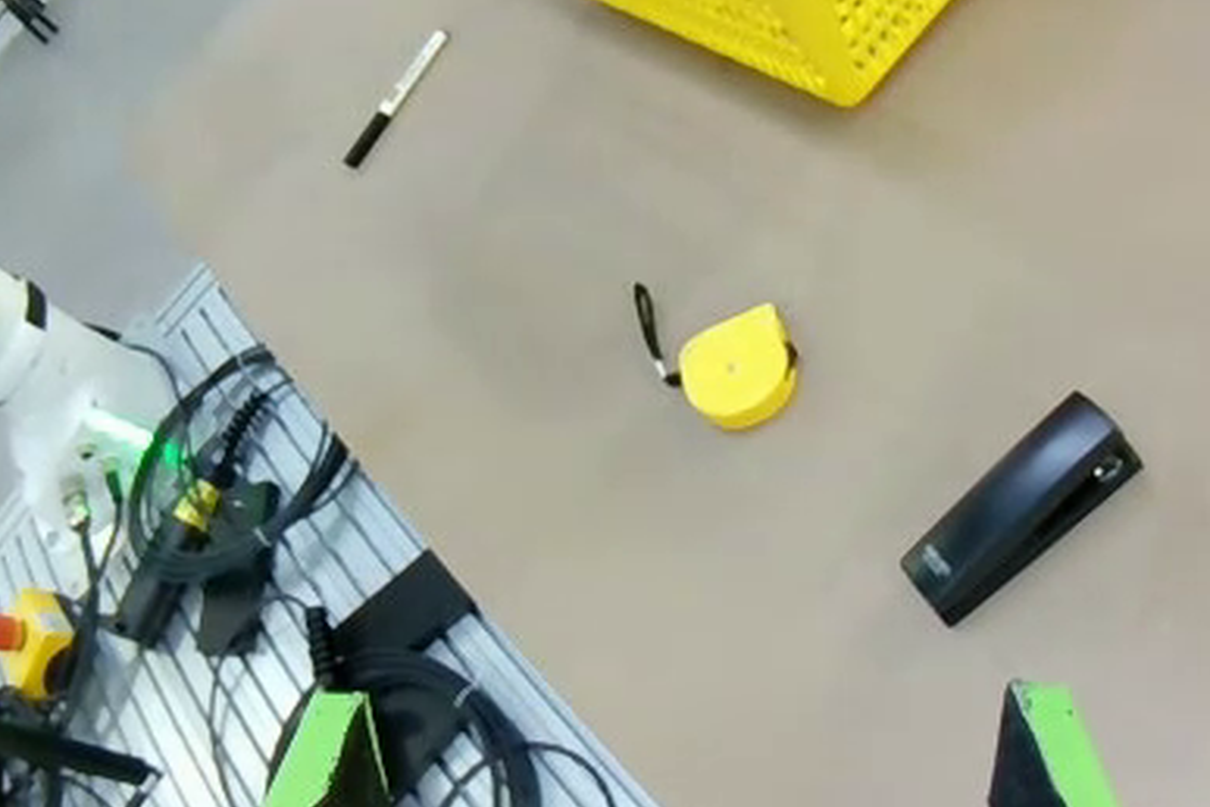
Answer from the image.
The physical length of the stapler at (1070, 458) comes to roughly 0.112 m.
The photo places the stapler at (1070, 458) at a depth of 0.467 m.
In camera coordinates, the tape measure at (739, 364) has a depth of 0.593 m.
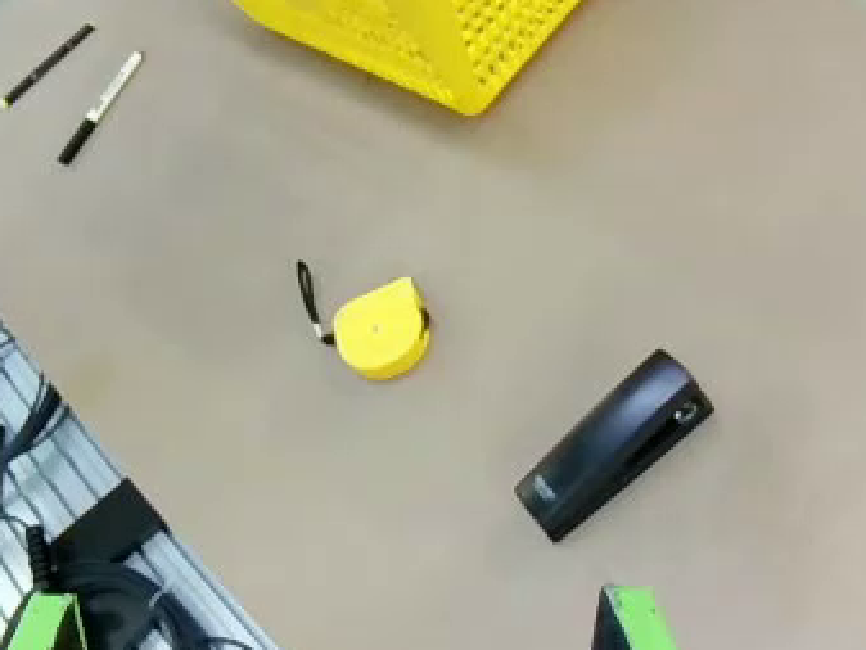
The physical length of the black stapler comes to roughly 0.110 m.
The photo places the tape measure at (381, 330) at a depth of 0.593 m.
In camera coordinates, the black stapler has a depth of 0.464 m.
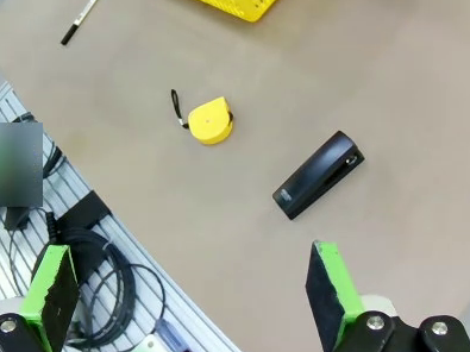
The photo places the tape measure at (211, 120) at a depth of 0.593 m.
In camera coordinates, the stapler has a depth of 0.468 m.
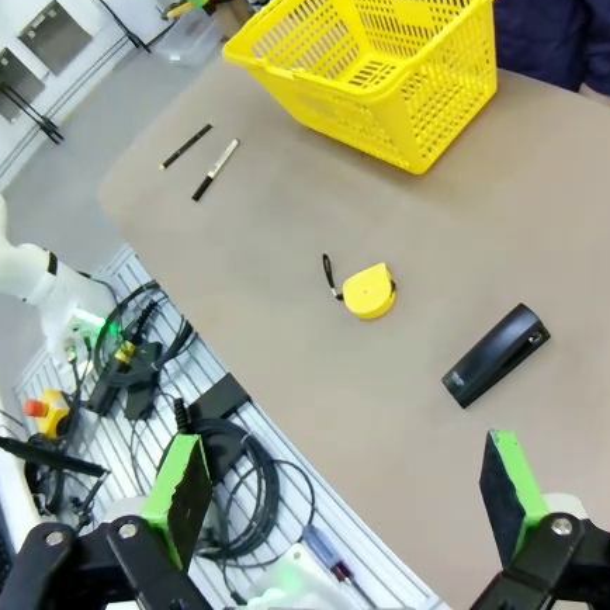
The photo places the black stapler at a depth of 0.465 m.
In camera coordinates, the yellow basket has a depth of 0.828 m.
